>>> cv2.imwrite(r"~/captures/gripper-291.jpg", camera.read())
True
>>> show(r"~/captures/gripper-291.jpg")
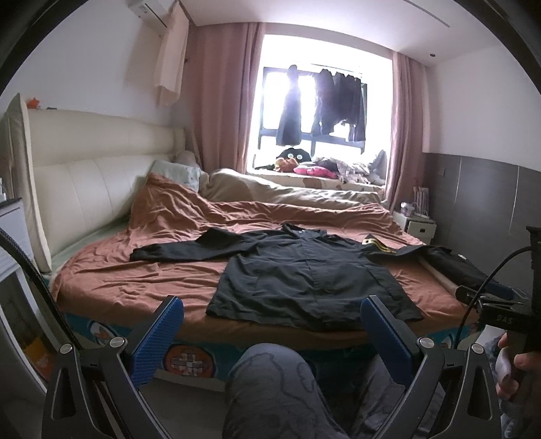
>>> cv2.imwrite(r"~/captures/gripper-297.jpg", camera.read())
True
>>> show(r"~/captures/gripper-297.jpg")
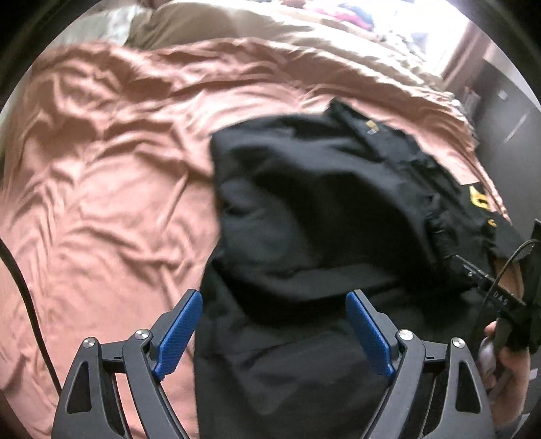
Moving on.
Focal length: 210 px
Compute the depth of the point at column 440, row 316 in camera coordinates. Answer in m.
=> Roughly 0.186 m
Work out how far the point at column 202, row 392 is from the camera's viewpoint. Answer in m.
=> Roughly 0.131 m
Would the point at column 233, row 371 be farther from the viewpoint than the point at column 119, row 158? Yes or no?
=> No
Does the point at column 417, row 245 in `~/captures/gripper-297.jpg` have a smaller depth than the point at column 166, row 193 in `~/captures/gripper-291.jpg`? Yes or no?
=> Yes
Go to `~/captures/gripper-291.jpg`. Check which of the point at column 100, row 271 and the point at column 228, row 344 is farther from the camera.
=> The point at column 100, row 271
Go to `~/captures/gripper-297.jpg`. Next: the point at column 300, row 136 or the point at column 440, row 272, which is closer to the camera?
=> The point at column 440, row 272
